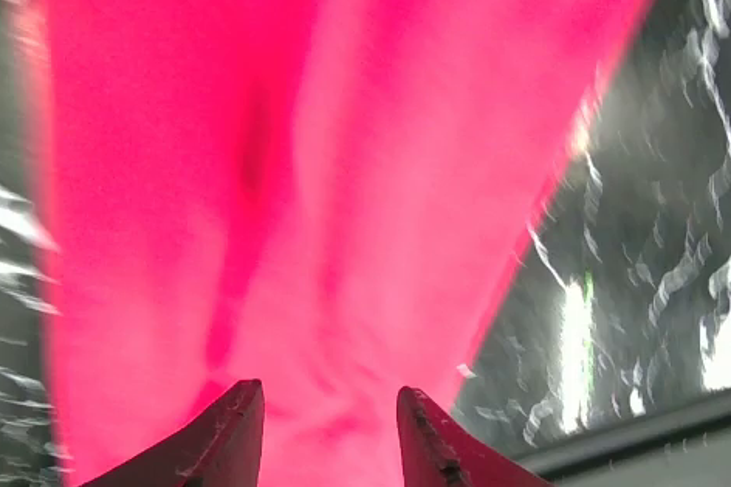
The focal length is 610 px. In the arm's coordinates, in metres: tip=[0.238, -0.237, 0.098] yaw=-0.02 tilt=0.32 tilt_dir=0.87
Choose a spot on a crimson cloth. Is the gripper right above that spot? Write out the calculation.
Crimson cloth: at (310, 138)
Spot straight below the gripper: (283, 236)
Gap right in the image ≈ 0.010 m
Gap up in the image ≈ 0.035 m
Image right, in the arm's axes = (cos(yaw), sin(yaw)) = (cos(-0.02), sin(-0.02)) = (1.000, -0.020)
Image up, in the arm's axes = (-sin(yaw), cos(yaw)) = (0.020, 1.000)
Move = gap right × image right + gap up × image up = 0.010 × (1.000, -0.020) + 0.035 × (0.020, 1.000) = (0.011, 0.035) m
Goal = tip + move = (0.238, -0.237) + (0.011, 0.035) = (0.249, -0.202) m
Length of the move = √(0.011² + 0.035²) = 0.037 m
Lined up (within 0.02 m)? 0.037 ≥ 0.02, so no
